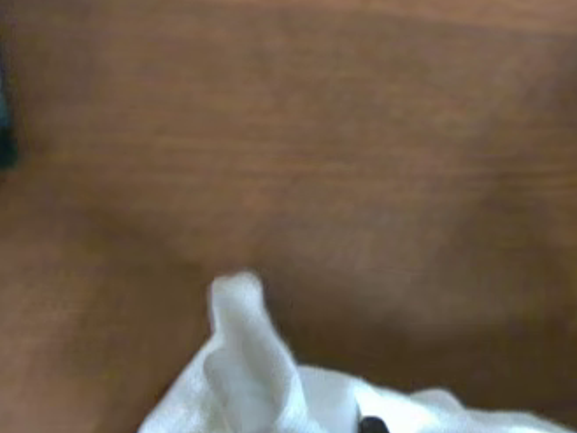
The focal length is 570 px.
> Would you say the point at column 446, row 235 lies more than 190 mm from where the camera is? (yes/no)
Yes
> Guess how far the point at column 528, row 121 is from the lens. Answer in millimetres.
About 326 mm
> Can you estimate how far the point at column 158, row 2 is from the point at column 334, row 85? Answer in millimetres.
About 92 mm
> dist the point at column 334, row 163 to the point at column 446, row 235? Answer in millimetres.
About 74 mm
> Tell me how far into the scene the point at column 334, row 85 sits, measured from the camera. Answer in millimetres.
About 299 mm
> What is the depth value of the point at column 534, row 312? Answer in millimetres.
About 313 mm
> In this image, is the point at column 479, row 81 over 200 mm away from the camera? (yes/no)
Yes
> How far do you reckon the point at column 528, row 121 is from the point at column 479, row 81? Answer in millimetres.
About 39 mm
